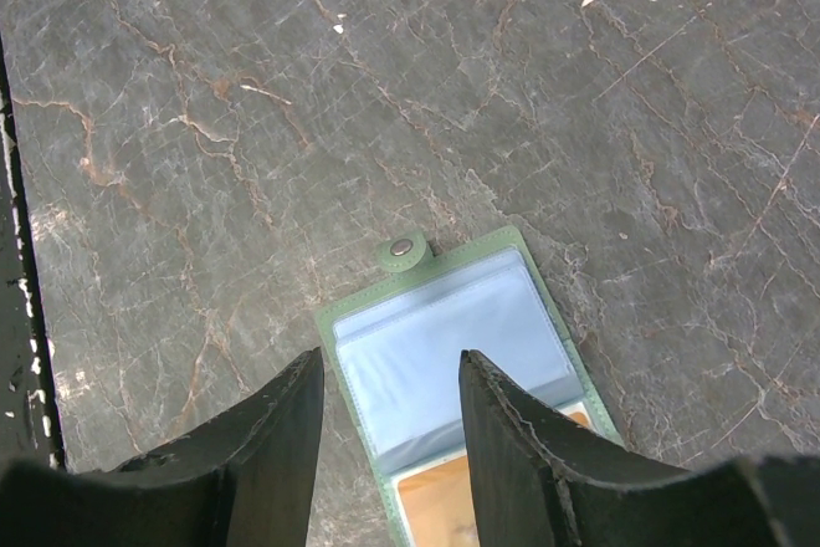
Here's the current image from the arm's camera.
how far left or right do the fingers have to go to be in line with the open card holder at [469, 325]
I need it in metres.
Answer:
right 0.033
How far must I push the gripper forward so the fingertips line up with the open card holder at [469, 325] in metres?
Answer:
0.059
